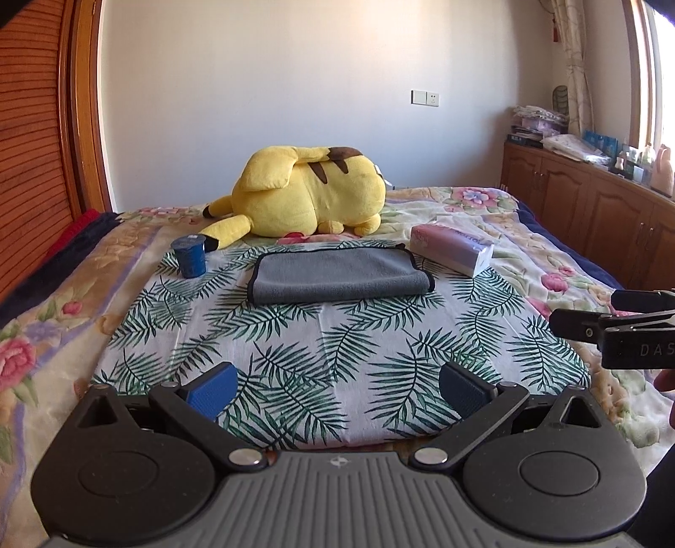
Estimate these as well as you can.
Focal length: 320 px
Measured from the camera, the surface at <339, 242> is 0.67 meters away.
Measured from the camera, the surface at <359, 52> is 1.34 meters away.
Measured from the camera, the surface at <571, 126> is 1.27 meters away.
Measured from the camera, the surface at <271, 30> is 1.21 meters away.
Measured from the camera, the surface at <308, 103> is 1.47 meters away.
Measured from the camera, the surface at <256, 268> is 0.54 meters away.
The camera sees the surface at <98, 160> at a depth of 1.30 meters.
